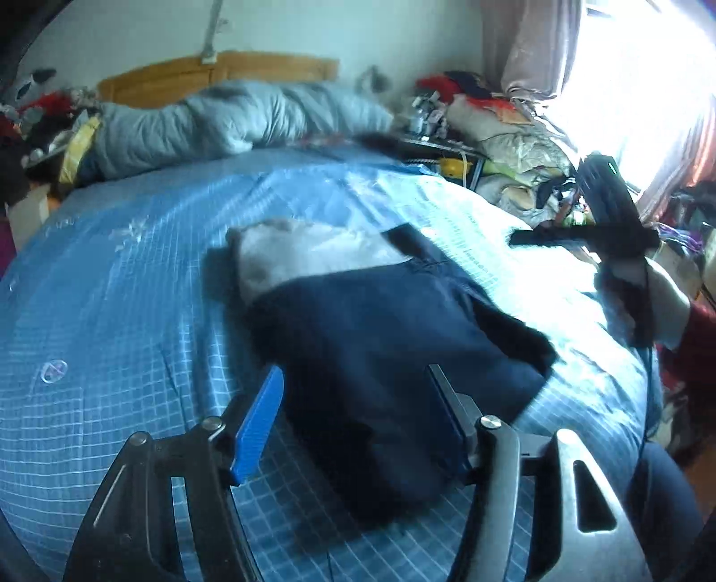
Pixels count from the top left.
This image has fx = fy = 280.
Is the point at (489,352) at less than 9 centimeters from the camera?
no
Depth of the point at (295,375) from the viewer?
I'd estimate 20.0 centimeters.
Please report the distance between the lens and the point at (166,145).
69.6 centimeters, roughly.
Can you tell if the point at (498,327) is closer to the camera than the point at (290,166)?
yes
